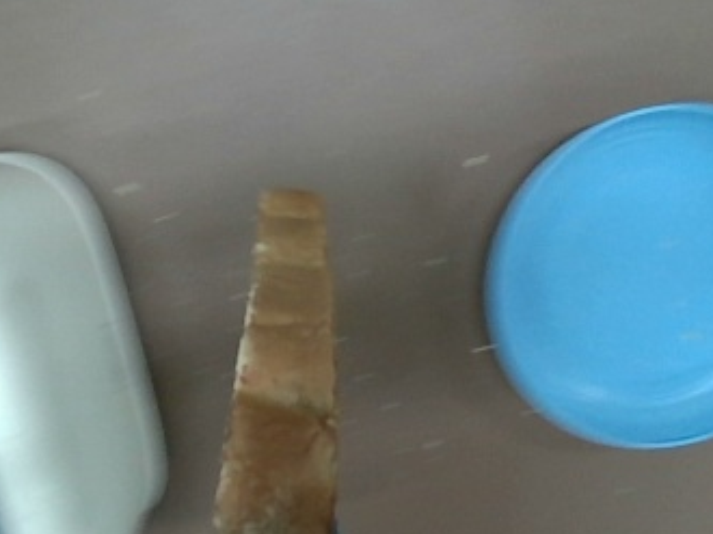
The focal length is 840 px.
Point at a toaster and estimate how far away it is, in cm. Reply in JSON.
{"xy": [46, 344], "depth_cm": 35.7}
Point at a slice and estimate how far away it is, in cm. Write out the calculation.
Position in the image: (286, 409)
Opposite edges: (220, 469), (334, 473)
Apparent size = sqrt((334 - 220)^2 + (473 - 469)^2) = 114 px
True size ≈ 1.8 cm
Depth = focal length * true size / apparent size = 840 * 1.8 / 114 = 13.3 cm
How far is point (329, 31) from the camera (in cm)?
45.4
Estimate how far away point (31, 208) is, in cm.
39.7
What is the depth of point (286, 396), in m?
0.139
